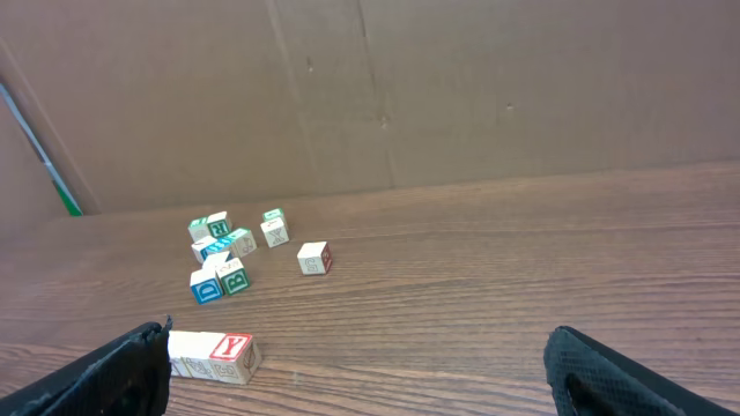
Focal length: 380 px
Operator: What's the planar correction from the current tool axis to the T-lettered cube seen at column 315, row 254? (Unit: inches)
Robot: left: 2.6 inches, then down: 6.7 inches
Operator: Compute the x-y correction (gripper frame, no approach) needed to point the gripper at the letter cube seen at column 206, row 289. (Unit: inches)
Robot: left: 7.8 inches, then down: 8.3 inches
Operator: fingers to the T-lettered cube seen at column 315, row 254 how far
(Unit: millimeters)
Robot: around 366 millimeters
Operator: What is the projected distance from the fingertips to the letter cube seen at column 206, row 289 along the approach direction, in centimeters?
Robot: around 29.9 centimeters
